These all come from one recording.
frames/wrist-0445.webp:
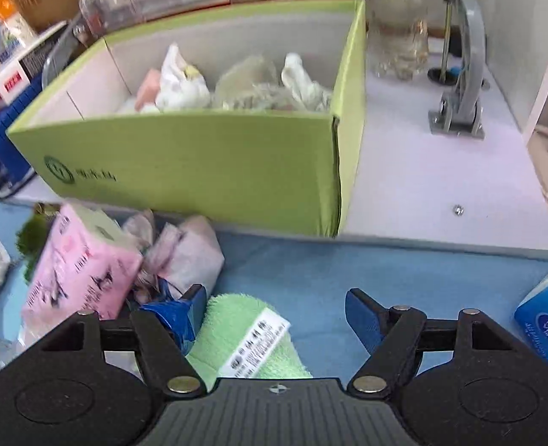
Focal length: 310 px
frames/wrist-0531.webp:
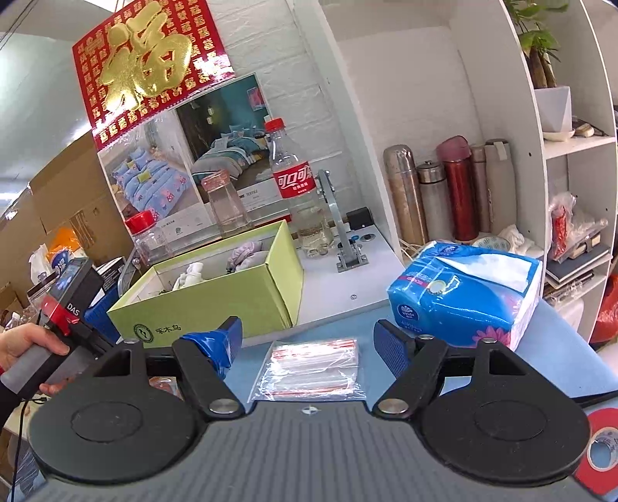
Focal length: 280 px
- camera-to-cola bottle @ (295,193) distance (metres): 0.451
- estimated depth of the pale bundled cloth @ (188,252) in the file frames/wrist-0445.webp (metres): 0.177
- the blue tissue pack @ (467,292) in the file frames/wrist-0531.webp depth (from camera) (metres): 0.225
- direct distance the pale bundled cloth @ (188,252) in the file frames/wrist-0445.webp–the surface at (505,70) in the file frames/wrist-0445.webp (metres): 0.328
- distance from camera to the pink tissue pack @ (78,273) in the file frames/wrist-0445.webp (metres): 0.153
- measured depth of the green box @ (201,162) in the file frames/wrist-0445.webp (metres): 0.158
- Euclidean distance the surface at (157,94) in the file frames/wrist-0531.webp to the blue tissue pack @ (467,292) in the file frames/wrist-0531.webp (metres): 0.653
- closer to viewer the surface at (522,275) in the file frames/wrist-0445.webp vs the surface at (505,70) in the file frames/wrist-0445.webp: surface at (522,275) in the file frames/wrist-0445.webp
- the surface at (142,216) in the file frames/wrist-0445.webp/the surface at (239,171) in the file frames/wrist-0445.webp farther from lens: surface at (142,216) in the file frames/wrist-0445.webp
